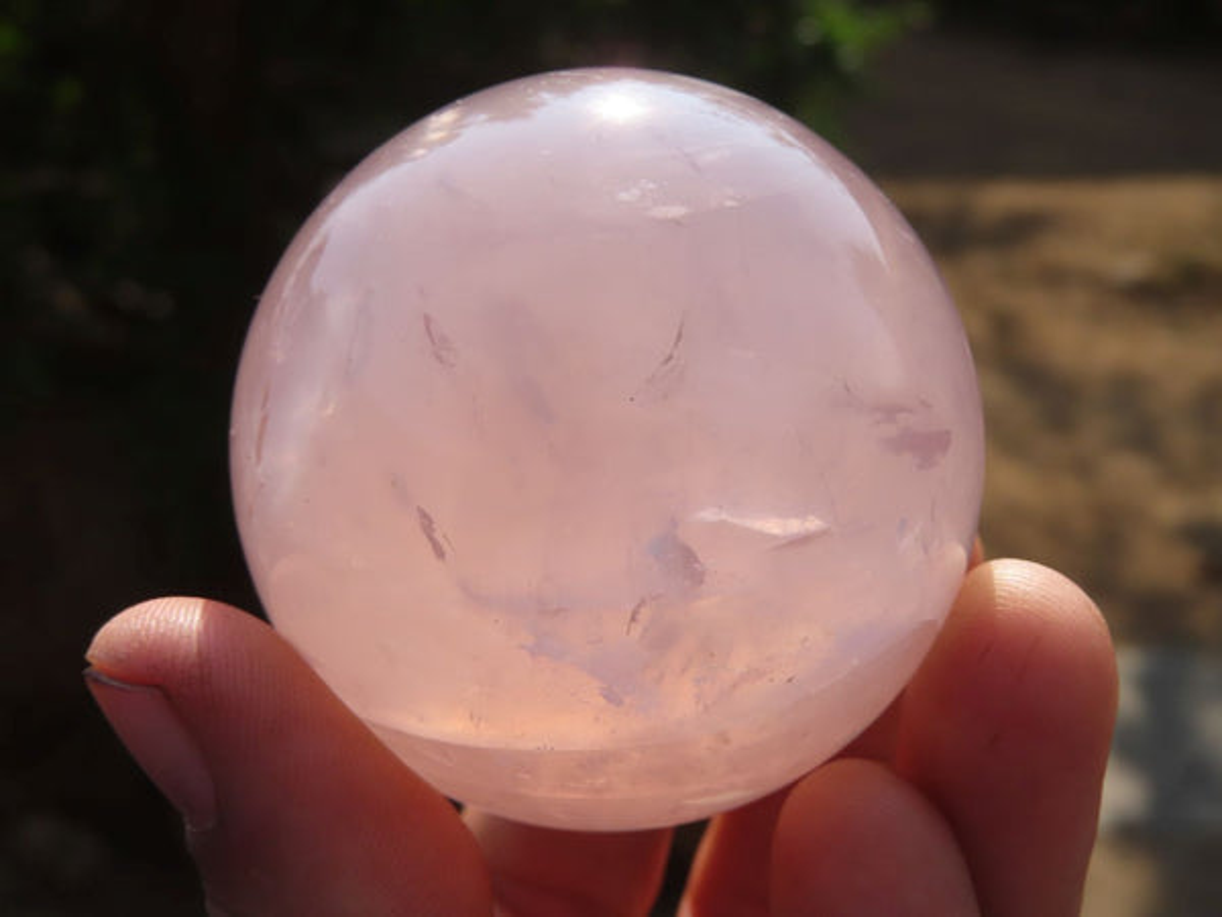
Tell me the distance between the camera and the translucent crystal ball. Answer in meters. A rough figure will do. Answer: Approx. 0.16 meters.
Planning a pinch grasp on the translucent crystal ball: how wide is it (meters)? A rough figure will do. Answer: Approx. 0.06 meters.
